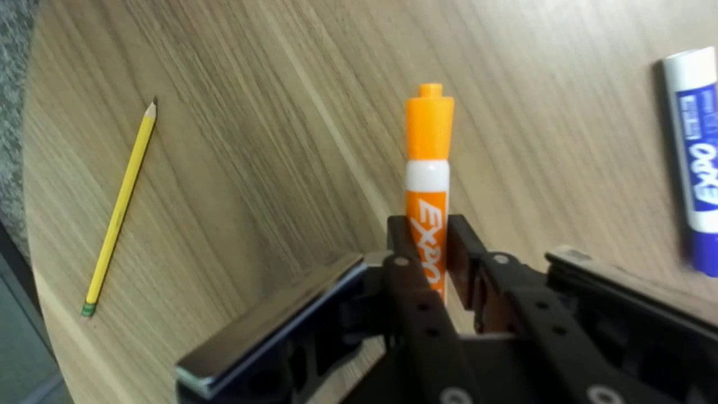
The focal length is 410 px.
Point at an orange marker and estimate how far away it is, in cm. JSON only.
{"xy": [428, 179], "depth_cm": 16.5}
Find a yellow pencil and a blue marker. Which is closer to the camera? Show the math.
Yellow pencil: at (120, 208), depth ≈ 28.4 cm
Blue marker: at (699, 163), depth ≈ 20.8 cm
Comparison: 20.8 < 28.4
Closer to the camera: blue marker
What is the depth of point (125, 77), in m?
0.260
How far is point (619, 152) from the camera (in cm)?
22.6
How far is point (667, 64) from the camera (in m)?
0.204
